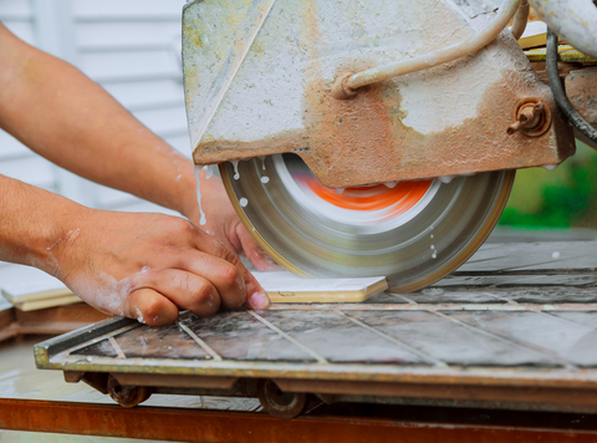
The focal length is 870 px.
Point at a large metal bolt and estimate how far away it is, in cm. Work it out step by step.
Position in the image: (530, 117)
Endpoints: (508, 132), (546, 107)
Span in the image = √((546 - 508)² + (132 - 107)²) = 45 px
True span ≈ 3.5 cm
Depth = focal length · true span / span in the image = 870 · 3.5 / 45 = 67.7 cm
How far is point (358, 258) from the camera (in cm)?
76.9
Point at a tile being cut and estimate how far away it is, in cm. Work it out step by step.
Position in the image: (319, 288)
Endpoints: (261, 285), (386, 289)
Span in the image = √((386 - 261)² + (289 - 285)²) = 125 px
True span ≈ 10.4 cm
Depth = focal length · true span / span in the image = 870 · 10.4 / 125 = 72.4 cm
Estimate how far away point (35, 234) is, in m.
0.706
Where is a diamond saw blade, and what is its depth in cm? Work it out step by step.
Position in the image: (365, 222)
Endpoints: (235, 209), (491, 229)
Span in the image = √((491 - 235)² + (229 - 209)²) = 257 px
True span ≈ 22.7 cm
Depth = focal length · true span / span in the image = 870 · 22.7 / 257 = 76.8 cm
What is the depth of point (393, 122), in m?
0.696
